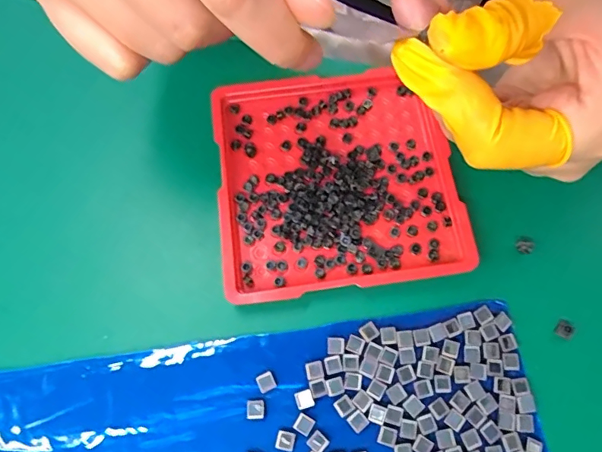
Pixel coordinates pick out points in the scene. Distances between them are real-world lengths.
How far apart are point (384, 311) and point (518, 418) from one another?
6.2cm

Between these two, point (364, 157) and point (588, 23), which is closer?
point (588, 23)

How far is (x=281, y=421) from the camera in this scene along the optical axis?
0.173 meters

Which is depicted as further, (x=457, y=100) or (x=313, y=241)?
(x=313, y=241)

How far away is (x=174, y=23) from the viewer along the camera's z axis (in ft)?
0.467

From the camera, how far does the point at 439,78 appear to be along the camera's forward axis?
142 mm

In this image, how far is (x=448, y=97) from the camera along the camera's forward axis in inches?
5.63

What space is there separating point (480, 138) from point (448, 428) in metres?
0.103

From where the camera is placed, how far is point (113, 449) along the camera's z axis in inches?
6.81

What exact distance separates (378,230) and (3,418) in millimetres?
156

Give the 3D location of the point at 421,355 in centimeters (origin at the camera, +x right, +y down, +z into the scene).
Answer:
(4.6, 4.9, 17.7)

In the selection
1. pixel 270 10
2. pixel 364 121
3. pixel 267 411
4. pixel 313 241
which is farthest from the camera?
pixel 364 121

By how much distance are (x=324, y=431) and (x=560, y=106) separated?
5.38 inches

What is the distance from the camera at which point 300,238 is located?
0.644 feet

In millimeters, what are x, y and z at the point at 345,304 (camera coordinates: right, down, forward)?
(18, 32, 190)

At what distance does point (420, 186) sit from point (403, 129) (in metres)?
0.029

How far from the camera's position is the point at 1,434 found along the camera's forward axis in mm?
177

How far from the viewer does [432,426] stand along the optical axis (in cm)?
16.9

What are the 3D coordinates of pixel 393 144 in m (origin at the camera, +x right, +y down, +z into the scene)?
(0.042, -0.037, 0.212)

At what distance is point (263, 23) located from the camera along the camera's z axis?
135 mm

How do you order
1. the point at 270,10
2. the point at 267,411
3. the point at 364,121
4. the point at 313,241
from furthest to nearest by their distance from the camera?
1. the point at 364,121
2. the point at 313,241
3. the point at 267,411
4. the point at 270,10
